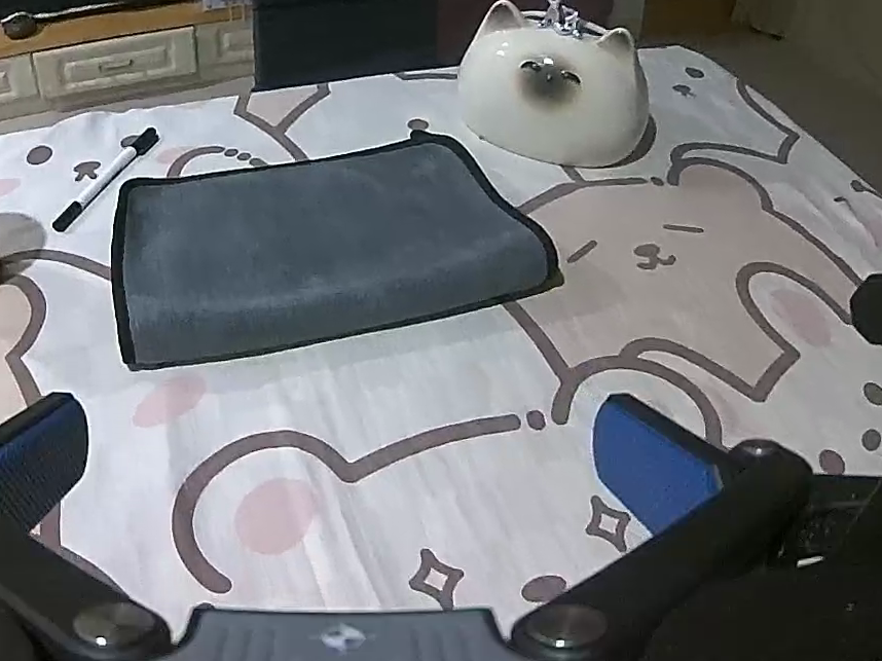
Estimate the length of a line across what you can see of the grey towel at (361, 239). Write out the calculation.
Real size ≈ 29.9 cm
Opposite edges: (112, 282), (523, 212)
Size in the image = √((523 - 112)² + (282 - 212)²) = 417 px
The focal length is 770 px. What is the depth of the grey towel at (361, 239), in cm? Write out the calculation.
Distance from the camera = focal length × real size / size in the image = 770 × 29.9 / 417 = 55.2 cm
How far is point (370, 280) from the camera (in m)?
0.504
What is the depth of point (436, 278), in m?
0.505
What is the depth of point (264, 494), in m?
0.397
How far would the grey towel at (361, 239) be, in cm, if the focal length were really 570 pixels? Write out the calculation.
Distance from the camera = focal length × real size / size in the image = 570 × 29.9 / 417 = 40.9 cm
